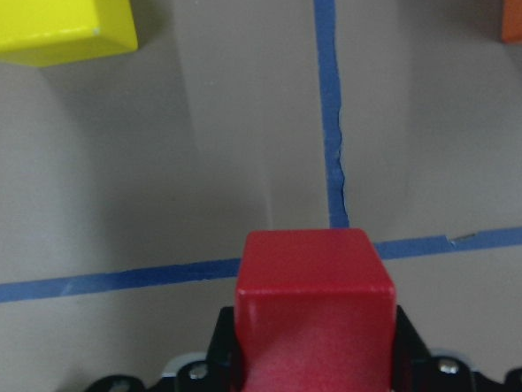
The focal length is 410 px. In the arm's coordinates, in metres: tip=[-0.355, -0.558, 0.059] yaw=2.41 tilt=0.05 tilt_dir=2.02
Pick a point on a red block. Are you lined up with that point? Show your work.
Red block: pixel (315, 308)
Going straight down, the gripper lands at: (309, 328)
Gap right in the picture ≈ -0.001 m
Gap up in the picture ≈ 0.022 m
Picture right, in the arm's axes = (cos(yaw), sin(yaw)) = (cos(2.41), sin(2.41)) = (-0.744, 0.668)
Picture up, in the arm's axes = (-sin(yaw), cos(yaw)) = (-0.668, -0.744)
Move = gap right · picture right + gap up · picture up = -0.001 · (-0.744, 0.668) + 0.022 · (-0.668, -0.744) = (-0.014, -0.017) m
Goal = tip + move = (-0.355, -0.558) + (-0.014, -0.017) = (-0.369, -0.575) m
Distance to move = √((-0.014)² + (-0.017)²) = 0.022 m
Lined up (within 0.02 m)? 0.022 ≥ 0.02, so no
